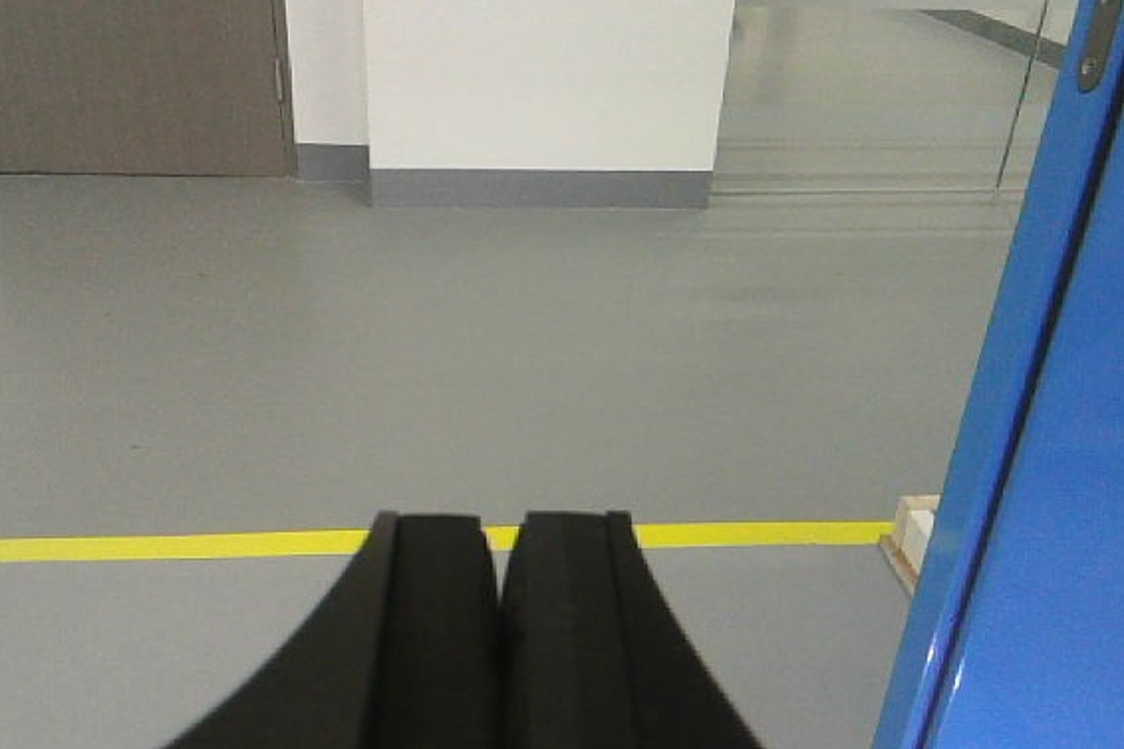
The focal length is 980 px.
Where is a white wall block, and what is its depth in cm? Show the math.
Location: (549, 36)
Opposite edges: (366, 51), (727, 51)
Span in the image = 727 − 366 = 361 px
Physical span ≈ 96.1 cm
Distance from the camera = focal length × physical span / span in the image = 980 × 96.1 / 361 = 260.9 cm
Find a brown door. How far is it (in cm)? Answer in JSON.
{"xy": [114, 26], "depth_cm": 278.9}
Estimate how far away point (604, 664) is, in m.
0.09
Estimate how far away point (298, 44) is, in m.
2.81
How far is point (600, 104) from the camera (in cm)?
268.0
